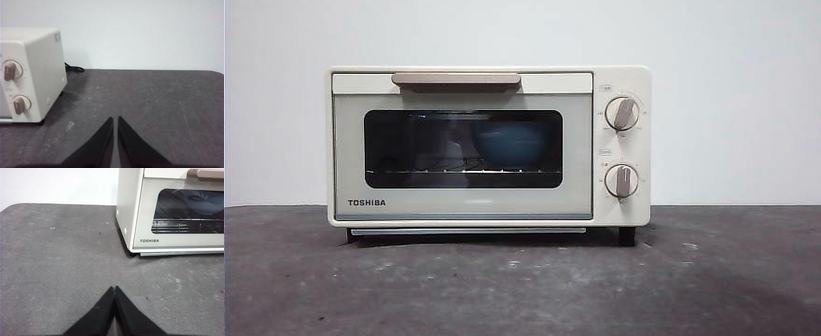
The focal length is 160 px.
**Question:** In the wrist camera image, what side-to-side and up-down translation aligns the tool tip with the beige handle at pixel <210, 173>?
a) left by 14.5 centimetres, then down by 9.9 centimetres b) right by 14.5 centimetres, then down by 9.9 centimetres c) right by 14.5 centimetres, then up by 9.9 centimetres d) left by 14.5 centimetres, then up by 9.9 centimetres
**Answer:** c

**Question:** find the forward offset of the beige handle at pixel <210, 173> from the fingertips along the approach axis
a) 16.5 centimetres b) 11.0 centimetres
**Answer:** a

